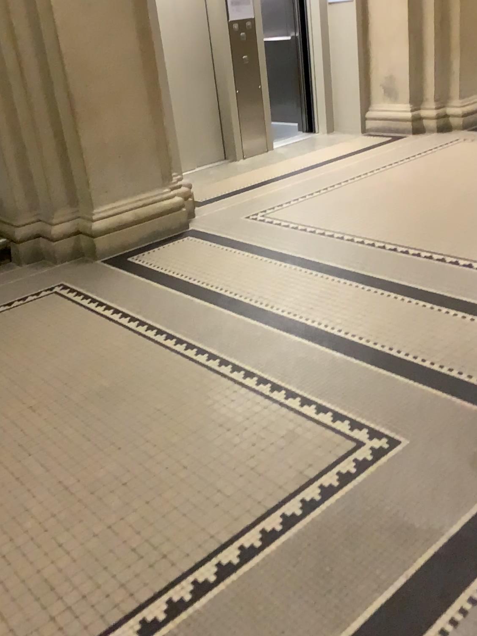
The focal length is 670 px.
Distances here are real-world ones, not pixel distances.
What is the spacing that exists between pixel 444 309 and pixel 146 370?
1334 millimetres

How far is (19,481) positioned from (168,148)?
2809 mm

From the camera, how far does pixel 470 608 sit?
159 cm

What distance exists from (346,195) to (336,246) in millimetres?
1038

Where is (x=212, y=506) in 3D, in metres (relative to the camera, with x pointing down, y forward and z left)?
(0.55, 2.02, 0.07)

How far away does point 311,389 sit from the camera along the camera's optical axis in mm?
2541

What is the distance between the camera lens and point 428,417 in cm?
228

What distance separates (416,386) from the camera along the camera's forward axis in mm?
2474

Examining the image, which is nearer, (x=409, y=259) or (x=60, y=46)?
(x=409, y=259)

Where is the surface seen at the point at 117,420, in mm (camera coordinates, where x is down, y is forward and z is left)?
(377, 2514, 444)

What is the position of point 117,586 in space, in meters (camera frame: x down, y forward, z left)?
(0.69, 1.79, 0.31)

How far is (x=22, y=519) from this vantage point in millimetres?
2083

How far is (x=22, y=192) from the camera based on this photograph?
14.1 feet

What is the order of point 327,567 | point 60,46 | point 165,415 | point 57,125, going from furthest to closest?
point 57,125 > point 60,46 > point 165,415 > point 327,567

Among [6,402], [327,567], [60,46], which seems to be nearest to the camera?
[327,567]

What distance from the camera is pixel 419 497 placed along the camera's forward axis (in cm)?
194

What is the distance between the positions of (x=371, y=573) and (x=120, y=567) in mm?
663

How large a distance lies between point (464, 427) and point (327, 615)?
852 mm

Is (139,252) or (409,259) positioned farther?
(139,252)

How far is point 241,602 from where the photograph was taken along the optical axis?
1.71m

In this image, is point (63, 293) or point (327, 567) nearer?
point (327, 567)

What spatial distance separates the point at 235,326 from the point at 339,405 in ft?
2.76

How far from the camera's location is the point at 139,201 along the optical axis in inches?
173
